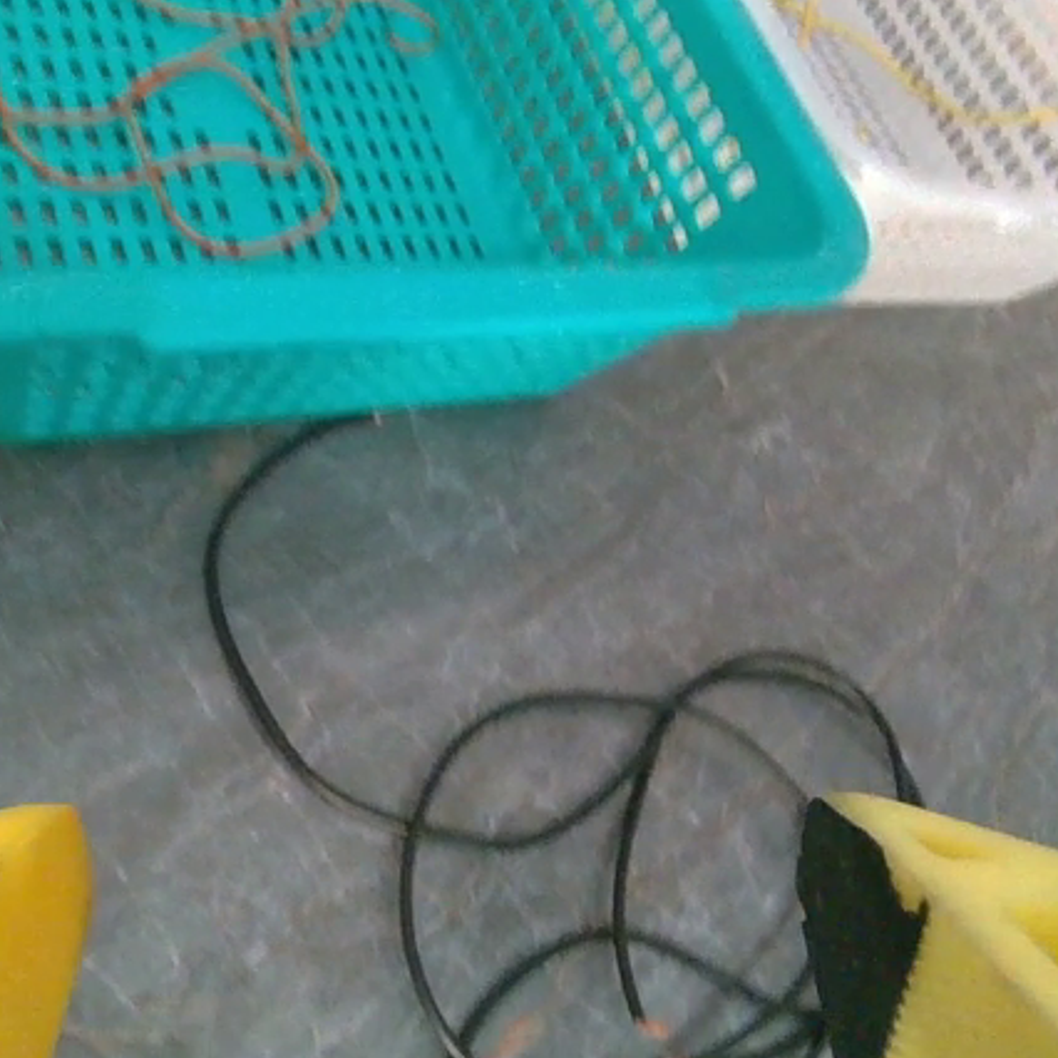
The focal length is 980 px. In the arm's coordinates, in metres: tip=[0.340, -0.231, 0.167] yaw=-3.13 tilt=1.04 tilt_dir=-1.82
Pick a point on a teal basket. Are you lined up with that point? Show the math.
Teal basket: at (602, 175)
Spot straight below the gripper: (177, 966)
Error right in the image ≈ 0.101 m
Error up in the image ≈ 0.238 m
Image right, in the arm's axes = (cos(yaw), sin(yaw)) = (cos(-3.13), sin(-3.13)) = (-1.000, -0.012)
Image up, in the arm's axes = (-sin(yaw), cos(yaw)) = (0.012, -1.000)
Move = error right × image right + error up × image up = 0.101 × (-1.000, -0.012) + 0.238 × (0.012, -1.000) = (-0.098, -0.239) m
Target = tip + move = (0.340, -0.231) + (-0.098, -0.239) = (0.242, -0.470) m
Length of the move = √((-0.098)² + (-0.239)²) = 0.258 m
Lined up (within 0.02 m)? 0.258 ≥ 0.02, so no
